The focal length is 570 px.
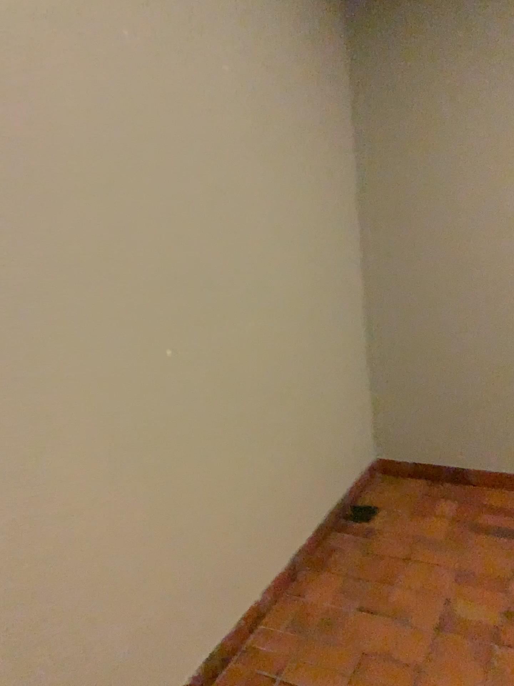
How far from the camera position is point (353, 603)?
7.10 ft

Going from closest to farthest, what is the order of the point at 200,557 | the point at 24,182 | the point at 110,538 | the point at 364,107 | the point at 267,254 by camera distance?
the point at 24,182
the point at 110,538
the point at 200,557
the point at 267,254
the point at 364,107

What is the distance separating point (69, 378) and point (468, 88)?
7.64 ft

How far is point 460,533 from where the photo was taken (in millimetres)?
2559

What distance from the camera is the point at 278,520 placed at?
2.41 metres

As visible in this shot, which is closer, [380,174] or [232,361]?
[232,361]

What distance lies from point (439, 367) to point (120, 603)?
2073 millimetres

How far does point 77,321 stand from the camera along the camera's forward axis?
1.41 meters

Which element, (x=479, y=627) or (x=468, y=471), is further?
(x=468, y=471)

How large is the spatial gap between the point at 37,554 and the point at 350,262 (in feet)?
7.46

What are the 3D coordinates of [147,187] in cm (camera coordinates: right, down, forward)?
(-31, -43, 165)

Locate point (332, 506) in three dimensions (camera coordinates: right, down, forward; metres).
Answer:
(0.38, 0.86, 2.88)

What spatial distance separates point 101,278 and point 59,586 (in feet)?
2.49

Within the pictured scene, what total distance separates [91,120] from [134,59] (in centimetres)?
29

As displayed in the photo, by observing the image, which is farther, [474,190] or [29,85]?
[474,190]

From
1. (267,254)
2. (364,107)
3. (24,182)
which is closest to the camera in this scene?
(24,182)

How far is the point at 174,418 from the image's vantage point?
1.76m

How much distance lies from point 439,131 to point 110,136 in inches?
73.8

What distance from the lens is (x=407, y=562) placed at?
2385 mm

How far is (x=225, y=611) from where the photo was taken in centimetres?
202

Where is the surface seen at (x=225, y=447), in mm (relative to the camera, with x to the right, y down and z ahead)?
(-110, 397, 2027)

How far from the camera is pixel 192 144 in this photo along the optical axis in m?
1.86

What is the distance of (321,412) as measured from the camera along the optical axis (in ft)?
9.26
